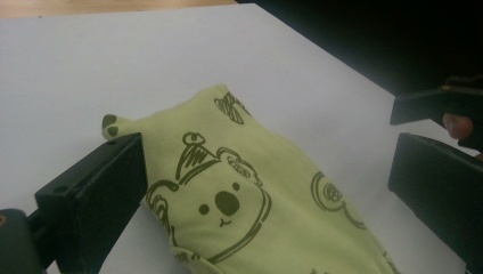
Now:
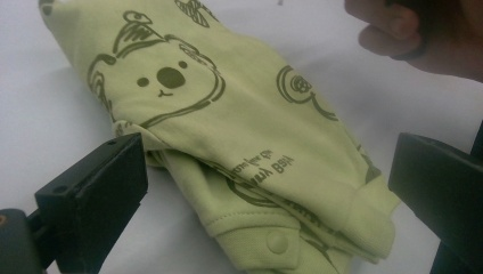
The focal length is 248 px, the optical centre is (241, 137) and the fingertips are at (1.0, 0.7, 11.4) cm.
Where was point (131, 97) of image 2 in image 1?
[195, 227]
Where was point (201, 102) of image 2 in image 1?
[254, 225]
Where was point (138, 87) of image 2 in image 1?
[200, 215]
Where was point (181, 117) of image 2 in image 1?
[243, 249]
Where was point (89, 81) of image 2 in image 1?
[149, 201]
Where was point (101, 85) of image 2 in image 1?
[165, 210]
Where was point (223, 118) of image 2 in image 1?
[274, 240]
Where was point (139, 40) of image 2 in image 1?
[197, 164]
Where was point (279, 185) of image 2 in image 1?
out of view
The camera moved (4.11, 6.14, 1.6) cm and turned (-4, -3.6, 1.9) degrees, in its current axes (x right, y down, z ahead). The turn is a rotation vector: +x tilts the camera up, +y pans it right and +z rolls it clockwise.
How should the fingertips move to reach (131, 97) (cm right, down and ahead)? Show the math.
Match in image 1: (195, 227)
Lens distortion: small
Without the rotation = (195, 227) rotated by (4, 3.6, -1.9) degrees = (214, 208)
Parallax in y = 208 − 97 = 111 px
Pixels from centre = 208 − 137 = 71 px
Depth = (focal length × move down − pixels from centre × move ahead) ÷ parallax = (248 × 6.14 − 71 × 1.6) ÷ 111 = (1522.72 − 113.6) ÷ 111 = 1409.12 ÷ 111 = 12.7 cm
Right of the camera = (x − centre x) × depth ÷ focal length = (131 − 241) × 12.7 ÷ 248 = -5.6 cm
Down from the camera = (y − centre y) × depth ÷ focal length = (97 − 137) × 12.7 ÷ 248 = -2.0 cm
From the fingertips = (right, down, depth) − fingertips = (-5.6, -2.0, 12.7) − (1.0, 0.7, 11.4) = (-6.6, -2.7, 1.3) cm
If I closed now, would that point be between the fingertips? no
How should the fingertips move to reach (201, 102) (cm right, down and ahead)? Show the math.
Match in image 1: (254, 225)
Lens distortion: small
Without the rotation = (254, 225) rotated by (4, 3.6, -1.9) degrees = (272, 206)
Parallax in y = 206 − 102 = 104 px
Pixels from centre = 206 − 137 = 69 px
Depth = (focal length × move down − pixels from centre × move ahead) ÷ parallax = (248 × 6.14 − 69 × 1.6) ÷ 104 = (1522.72 − 110.4) ÷ 104 = 1412.32 ÷ 104 = 13.6 cm
Right of the camera = (x − centre x) × depth ÷ focal length = (201 − 241) × 13.6 ÷ 248 = -2.2 cm
Down from the camera = (y − centre y) × depth ÷ focal length = (102 − 137) × 13.6 ÷ 248 = -1.9 cm
From the fingertips = (right, down, depth) − fingertips = (-2.2, -1.9, 13.6) − (1.0, 0.7, 11.4) = (-3.2, -2.6, 2.2) cm
If I closed now, would that point be between the fingertips? no
